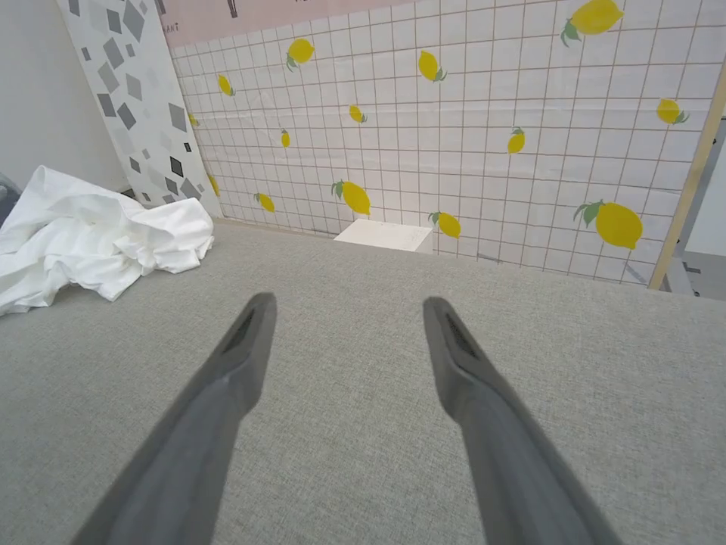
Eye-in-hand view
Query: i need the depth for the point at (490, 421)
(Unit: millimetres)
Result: About 74 mm.
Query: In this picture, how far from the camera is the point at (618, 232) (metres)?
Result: About 0.749 m.
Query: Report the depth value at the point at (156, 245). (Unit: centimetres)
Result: About 39.8 cm.
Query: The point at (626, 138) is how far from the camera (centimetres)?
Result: About 66.6 cm.
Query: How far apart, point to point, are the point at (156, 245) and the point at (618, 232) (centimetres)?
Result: About 80.7 cm.
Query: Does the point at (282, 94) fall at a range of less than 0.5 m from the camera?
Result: No.
